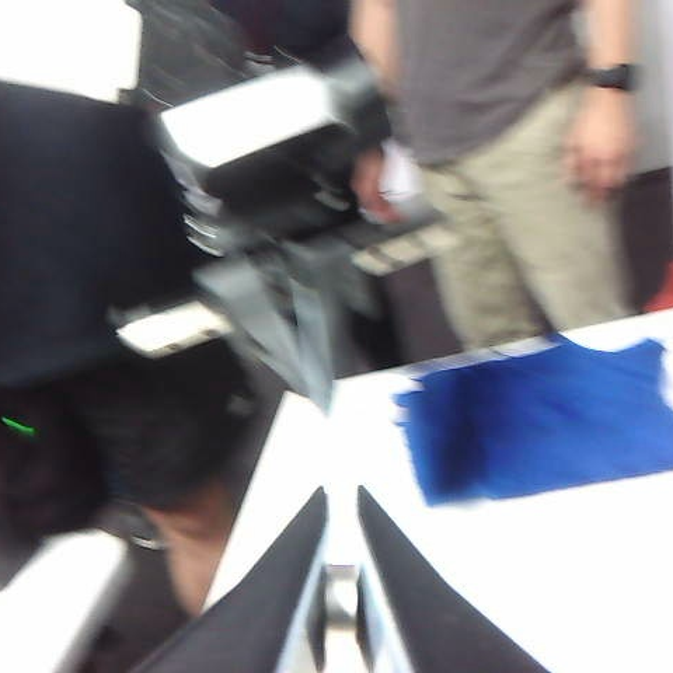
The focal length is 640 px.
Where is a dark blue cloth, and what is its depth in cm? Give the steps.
Pixel: (568, 414)
Opposite edges: (407, 437), (660, 396)
Span in pixels = √((660 - 407)² + (437 - 396)²) = 256 px
Actual span ≈ 18.4 cm
Distance = focal length × actual span / span in pixels = 640 × 18.4 / 256 = 46.0 cm
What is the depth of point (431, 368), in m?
0.588
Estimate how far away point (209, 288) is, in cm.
28.0
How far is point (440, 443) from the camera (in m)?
0.486
